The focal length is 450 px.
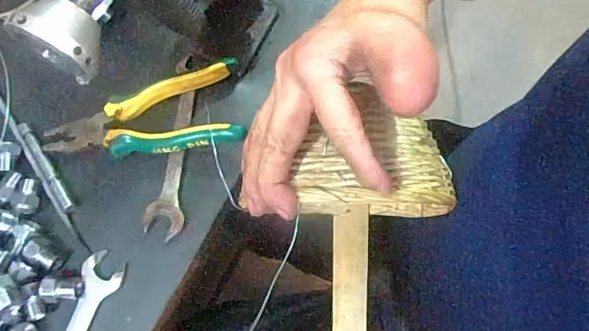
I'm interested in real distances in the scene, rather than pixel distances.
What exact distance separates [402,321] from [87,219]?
29.5 centimetres

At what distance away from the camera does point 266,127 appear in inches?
10.00

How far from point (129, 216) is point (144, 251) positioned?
0.118 feet

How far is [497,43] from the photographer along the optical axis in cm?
120.2

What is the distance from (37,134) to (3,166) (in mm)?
42

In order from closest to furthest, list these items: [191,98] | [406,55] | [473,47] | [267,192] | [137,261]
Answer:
[406,55] → [267,192] → [137,261] → [191,98] → [473,47]

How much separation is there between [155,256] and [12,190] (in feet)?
0.487

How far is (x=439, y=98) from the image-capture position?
1.266 metres

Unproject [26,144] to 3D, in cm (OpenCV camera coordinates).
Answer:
(-25.8, -2.0, 43.1)

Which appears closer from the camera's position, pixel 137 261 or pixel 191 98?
pixel 137 261

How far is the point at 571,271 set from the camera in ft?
0.928

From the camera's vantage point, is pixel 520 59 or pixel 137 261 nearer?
pixel 137 261

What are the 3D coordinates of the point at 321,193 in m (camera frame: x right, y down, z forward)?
(0.015, 0.016, 0.255)

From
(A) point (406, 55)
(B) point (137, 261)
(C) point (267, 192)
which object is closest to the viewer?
(A) point (406, 55)

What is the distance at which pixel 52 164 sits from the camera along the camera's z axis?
426 mm

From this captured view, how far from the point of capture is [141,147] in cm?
40.9

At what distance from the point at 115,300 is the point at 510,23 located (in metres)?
1.176

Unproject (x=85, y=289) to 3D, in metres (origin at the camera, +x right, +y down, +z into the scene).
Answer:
(-0.178, 0.105, 0.383)

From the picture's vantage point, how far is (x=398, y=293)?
39.1 centimetres

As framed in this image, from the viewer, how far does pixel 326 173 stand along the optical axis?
0.851ft

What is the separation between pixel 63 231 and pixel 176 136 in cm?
13.2

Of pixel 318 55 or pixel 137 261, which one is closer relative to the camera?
pixel 318 55

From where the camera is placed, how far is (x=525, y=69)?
1223 millimetres
